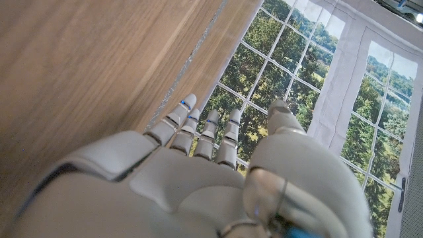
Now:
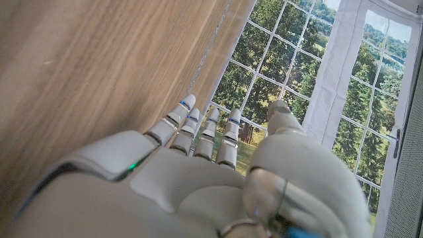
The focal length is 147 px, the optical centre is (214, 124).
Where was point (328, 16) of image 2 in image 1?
[329, 44]
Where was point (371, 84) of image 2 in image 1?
[374, 123]
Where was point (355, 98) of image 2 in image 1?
[356, 138]
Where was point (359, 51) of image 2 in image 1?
[362, 85]
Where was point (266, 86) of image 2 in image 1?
[257, 117]
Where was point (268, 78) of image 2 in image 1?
[259, 107]
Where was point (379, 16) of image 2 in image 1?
[384, 48]
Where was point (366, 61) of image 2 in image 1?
[369, 97]
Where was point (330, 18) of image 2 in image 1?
[331, 46]
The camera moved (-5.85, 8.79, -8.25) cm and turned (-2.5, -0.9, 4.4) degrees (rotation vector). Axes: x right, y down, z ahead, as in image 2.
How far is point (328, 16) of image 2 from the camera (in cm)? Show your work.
In image 1: (329, 44)
Lens distortion: small, but non-square pixels can throw off triangulation
Estimated depth ≈ 72.0 cm
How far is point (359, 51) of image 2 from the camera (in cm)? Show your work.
In image 1: (362, 85)
Lens distortion: small, but non-square pixels can throw off triangulation
Estimated depth ≈ 69.8 cm
